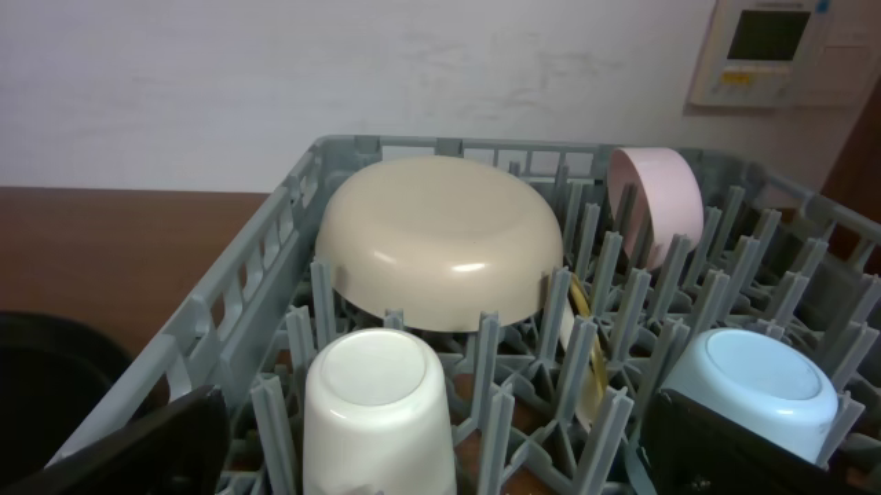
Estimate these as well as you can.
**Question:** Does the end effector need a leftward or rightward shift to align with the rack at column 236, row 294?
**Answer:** Left

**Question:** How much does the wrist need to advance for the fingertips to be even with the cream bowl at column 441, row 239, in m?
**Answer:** About 0.200 meters

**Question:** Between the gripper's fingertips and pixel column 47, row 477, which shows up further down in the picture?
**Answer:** Pixel column 47, row 477

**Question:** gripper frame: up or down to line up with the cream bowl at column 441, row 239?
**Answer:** Down

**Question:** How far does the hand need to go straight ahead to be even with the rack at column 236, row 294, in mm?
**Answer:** About 175 millimeters

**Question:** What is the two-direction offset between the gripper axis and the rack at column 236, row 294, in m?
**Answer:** Left 0.130 meters, then down 0.077 meters

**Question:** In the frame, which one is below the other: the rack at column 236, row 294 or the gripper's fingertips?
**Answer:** The gripper's fingertips

